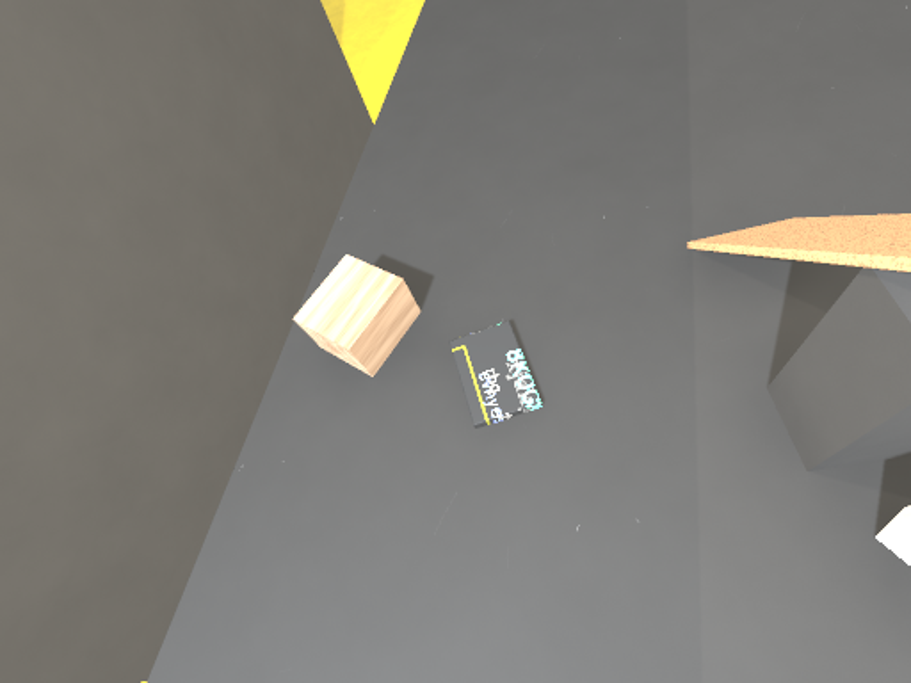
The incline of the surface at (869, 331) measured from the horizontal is 90 degrees.
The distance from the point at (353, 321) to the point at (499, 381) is 90 millimeters.
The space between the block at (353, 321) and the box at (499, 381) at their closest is 33 millimeters.
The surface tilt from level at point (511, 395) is 0 degrees.
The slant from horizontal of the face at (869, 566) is 0 degrees.
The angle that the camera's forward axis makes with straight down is 32 degrees.
